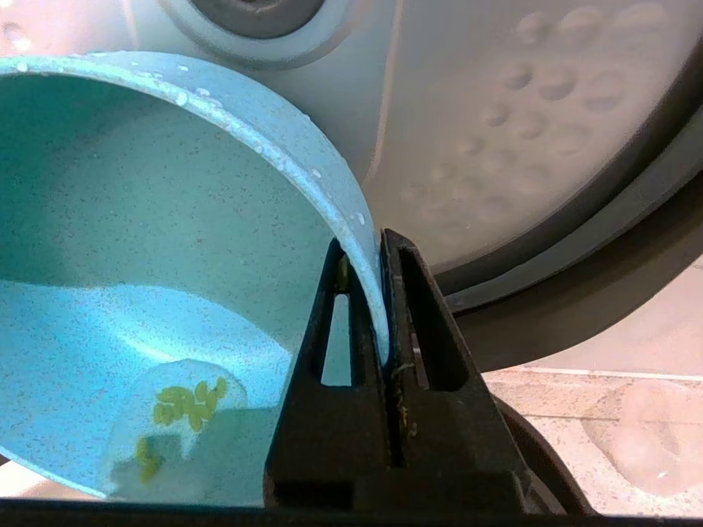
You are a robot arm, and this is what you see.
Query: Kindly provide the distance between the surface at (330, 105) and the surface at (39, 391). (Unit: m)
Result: Approximately 0.129 m.
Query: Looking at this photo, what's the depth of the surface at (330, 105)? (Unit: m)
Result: 0.130 m, roughly.
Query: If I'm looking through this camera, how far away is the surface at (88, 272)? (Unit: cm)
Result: That's 16.1 cm.
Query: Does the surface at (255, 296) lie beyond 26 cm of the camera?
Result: No
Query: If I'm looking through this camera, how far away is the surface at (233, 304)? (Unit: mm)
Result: The camera is 171 mm from the surface at (233, 304).
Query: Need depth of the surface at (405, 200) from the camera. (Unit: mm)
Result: It's roughly 154 mm from the lens.
